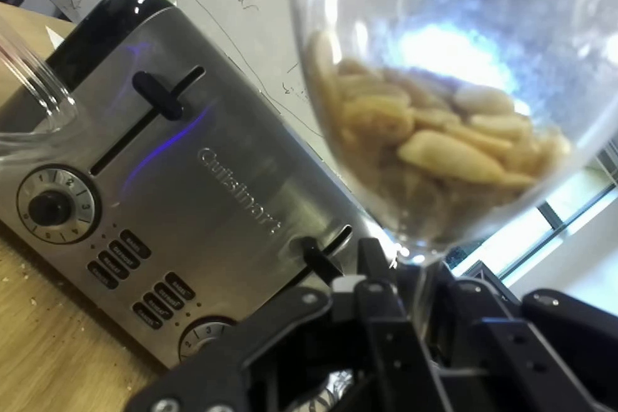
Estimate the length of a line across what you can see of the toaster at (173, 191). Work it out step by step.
Physical span ~ 17.6 cm
Edge pixels: (77, 287), (266, 101)
Span in the image = sqrt((266 - 77)**2 + (287 - 101)**2) = 265 px
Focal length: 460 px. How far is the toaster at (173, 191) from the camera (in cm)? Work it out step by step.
Distance from the camera = focal length * physical span / span in the image = 460 * 17.6 / 265 = 30.6 cm
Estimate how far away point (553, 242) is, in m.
3.93
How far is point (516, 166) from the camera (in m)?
0.11
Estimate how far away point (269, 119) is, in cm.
30.0
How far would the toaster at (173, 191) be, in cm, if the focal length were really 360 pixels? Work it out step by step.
Distance from the camera = focal length * physical span / span in the image = 360 * 17.6 / 265 = 23.9 cm
